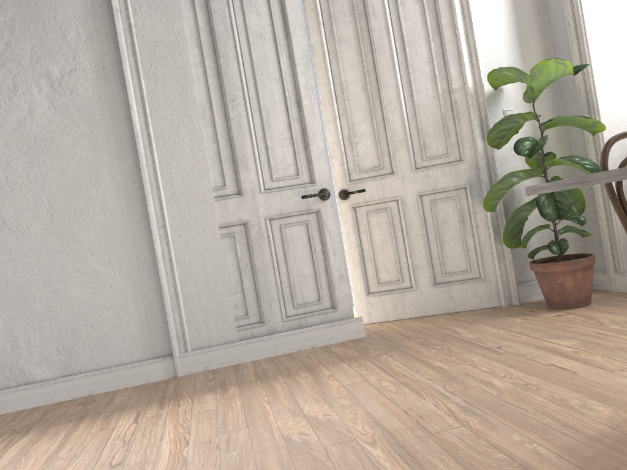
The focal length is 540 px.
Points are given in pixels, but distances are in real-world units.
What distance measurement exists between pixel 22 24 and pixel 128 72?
67cm

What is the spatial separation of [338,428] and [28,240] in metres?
2.29

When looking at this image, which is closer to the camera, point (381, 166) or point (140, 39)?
point (140, 39)

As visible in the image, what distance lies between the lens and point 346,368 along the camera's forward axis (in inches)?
114

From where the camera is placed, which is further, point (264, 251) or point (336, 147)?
point (336, 147)

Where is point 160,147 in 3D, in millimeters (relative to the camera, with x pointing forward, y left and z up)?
(3425, 968, 584)

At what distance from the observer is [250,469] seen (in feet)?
5.99

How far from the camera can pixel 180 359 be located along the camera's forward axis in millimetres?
3400

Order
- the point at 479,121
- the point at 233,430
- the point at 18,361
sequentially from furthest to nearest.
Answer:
the point at 479,121
the point at 18,361
the point at 233,430

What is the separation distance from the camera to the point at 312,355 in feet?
11.0

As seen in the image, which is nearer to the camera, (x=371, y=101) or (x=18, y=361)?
(x=18, y=361)

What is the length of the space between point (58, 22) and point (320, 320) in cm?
249

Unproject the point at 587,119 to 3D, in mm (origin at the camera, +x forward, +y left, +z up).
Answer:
(3433, -1732, 763)

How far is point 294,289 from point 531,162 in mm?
1873

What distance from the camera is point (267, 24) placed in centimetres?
361

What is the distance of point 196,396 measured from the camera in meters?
2.85

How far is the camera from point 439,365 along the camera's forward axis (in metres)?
2.67

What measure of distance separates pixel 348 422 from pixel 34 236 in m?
2.29

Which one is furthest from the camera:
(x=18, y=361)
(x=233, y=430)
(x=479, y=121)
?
(x=479, y=121)

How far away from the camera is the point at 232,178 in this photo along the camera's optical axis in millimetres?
3547

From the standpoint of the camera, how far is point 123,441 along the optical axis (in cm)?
234

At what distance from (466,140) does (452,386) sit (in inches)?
82.4

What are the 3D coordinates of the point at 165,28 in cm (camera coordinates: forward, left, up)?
(344, 94, 134)
